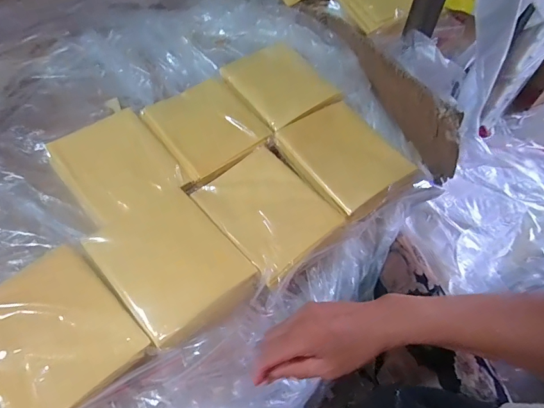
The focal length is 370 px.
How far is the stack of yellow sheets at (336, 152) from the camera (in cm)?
59.2
